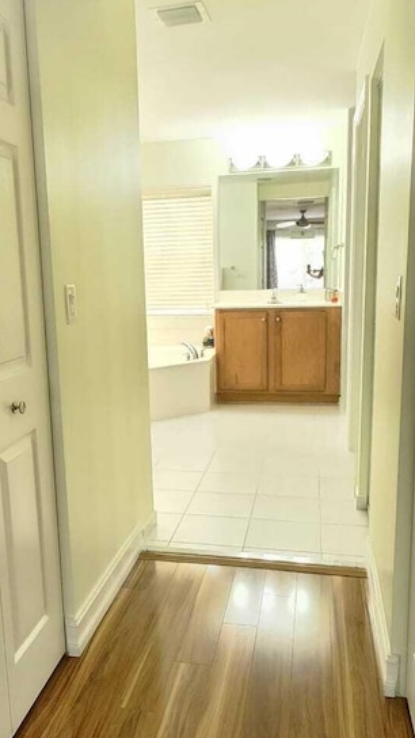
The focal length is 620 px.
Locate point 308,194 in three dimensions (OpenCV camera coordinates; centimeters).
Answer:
(90, -157, 584)

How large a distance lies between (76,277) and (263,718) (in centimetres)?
146

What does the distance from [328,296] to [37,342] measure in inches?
172

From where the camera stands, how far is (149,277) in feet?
20.1

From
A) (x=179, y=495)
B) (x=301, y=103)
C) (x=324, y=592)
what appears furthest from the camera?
(x=301, y=103)

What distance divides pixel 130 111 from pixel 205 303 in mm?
3533

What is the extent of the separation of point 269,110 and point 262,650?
405cm

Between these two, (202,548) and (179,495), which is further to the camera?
(179,495)

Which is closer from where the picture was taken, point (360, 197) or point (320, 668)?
point (320, 668)

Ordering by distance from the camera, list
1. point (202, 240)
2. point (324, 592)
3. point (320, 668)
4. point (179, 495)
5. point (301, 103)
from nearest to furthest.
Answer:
point (320, 668)
point (324, 592)
point (179, 495)
point (301, 103)
point (202, 240)

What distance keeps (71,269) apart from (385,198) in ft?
3.61

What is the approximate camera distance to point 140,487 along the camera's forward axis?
2770 millimetres

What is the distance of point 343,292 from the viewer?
5.23 m

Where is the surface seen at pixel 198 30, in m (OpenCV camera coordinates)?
(-0.06, -1.64, 3.12)

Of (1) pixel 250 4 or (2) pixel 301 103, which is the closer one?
(1) pixel 250 4

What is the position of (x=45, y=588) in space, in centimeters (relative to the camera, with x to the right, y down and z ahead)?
(-51, 68, 187)

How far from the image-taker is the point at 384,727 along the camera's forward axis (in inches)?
67.8

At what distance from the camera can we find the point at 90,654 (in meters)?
2.06

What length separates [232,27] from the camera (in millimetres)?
3103

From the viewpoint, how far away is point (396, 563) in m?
1.80

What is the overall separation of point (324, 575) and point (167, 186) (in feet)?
14.2

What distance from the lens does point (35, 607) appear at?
5.91ft

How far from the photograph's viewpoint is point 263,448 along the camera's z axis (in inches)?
169
